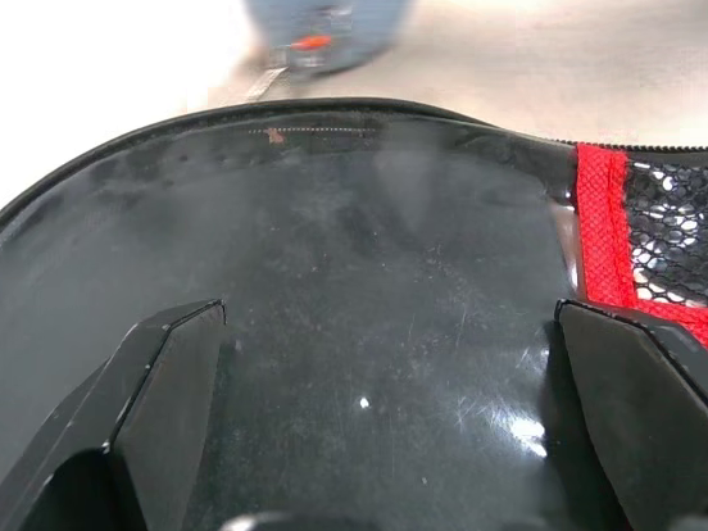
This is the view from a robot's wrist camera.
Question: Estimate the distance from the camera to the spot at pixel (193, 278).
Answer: The depth is 4.7 inches.

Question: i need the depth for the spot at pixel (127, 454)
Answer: Roughly 2.3 inches from the viewpoint.

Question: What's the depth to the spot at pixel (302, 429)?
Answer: Maybe 3.8 inches.

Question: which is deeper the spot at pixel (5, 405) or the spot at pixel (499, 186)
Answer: The more distant is the spot at pixel (499, 186).

